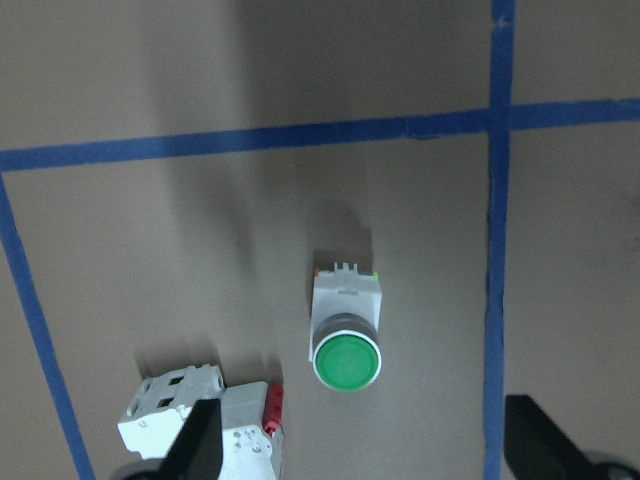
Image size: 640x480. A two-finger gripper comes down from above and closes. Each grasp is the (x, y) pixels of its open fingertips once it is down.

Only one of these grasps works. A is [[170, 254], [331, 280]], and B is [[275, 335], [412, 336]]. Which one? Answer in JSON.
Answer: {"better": "B", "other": "finger_hits_object"}

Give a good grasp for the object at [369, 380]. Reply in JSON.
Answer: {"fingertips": [[287, 324], [409, 312]]}

